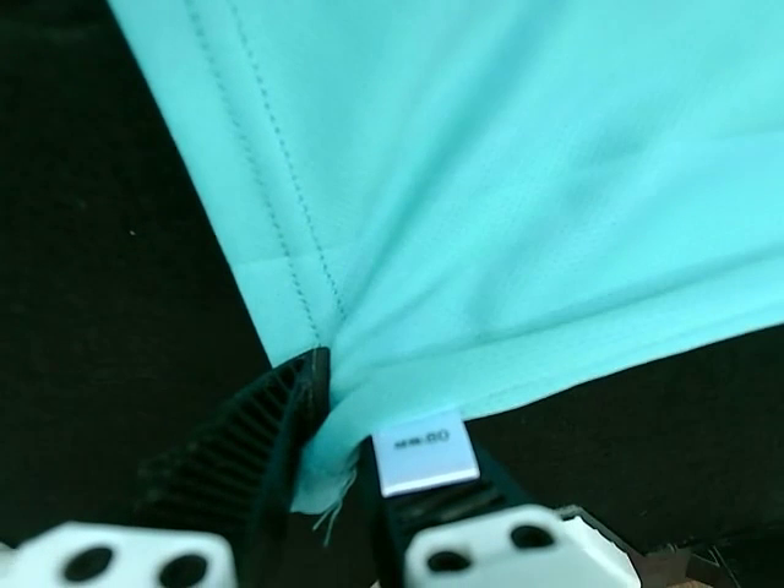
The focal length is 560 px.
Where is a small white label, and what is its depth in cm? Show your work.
Position in the image: (423, 457)
Edge pixels: (377, 462), (470, 443)
Size in pixels = √((470 − 377)² + (462 − 443)²) = 95 px
Real size ≈ 1.6 cm
Depth = focal length × real size ÷ size in pixels = 560 × 1.6 ÷ 95 = 9.4 cm
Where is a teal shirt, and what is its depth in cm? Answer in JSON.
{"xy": [490, 184], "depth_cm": 12.7}
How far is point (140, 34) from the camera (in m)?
0.108
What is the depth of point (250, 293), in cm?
13.3
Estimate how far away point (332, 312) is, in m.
0.134
